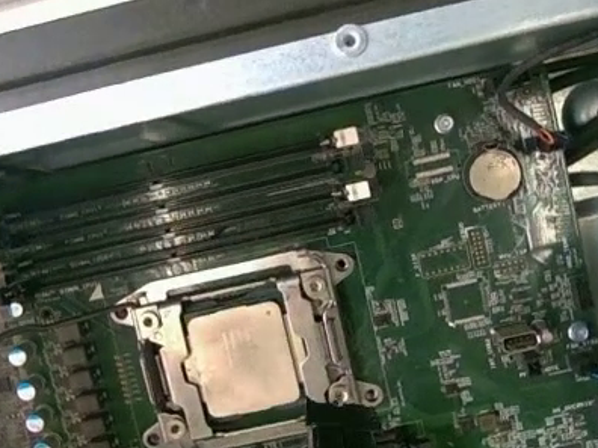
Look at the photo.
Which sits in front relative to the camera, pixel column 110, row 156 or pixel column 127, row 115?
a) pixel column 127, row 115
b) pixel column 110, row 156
a)
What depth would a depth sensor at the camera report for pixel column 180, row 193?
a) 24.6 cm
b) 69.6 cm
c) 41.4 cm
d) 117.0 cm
a)
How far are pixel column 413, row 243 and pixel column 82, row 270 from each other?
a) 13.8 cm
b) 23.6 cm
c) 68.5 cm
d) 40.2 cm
a)
